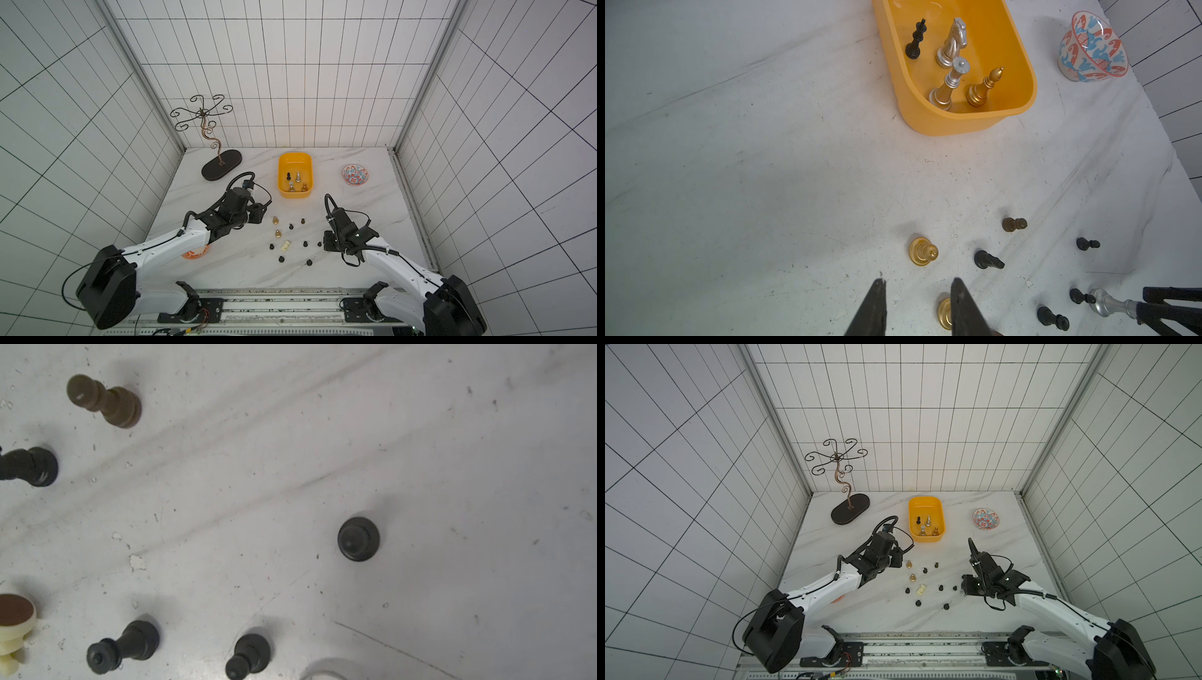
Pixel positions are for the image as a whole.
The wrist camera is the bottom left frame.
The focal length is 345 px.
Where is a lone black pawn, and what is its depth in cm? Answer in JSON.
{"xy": [358, 536], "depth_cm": 12.7}
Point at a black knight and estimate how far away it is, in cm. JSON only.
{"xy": [17, 463], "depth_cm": 15.2}
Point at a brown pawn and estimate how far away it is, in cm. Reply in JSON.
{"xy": [104, 399], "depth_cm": 13.8}
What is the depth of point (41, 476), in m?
0.163
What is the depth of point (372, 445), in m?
0.130
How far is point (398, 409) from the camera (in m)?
0.127
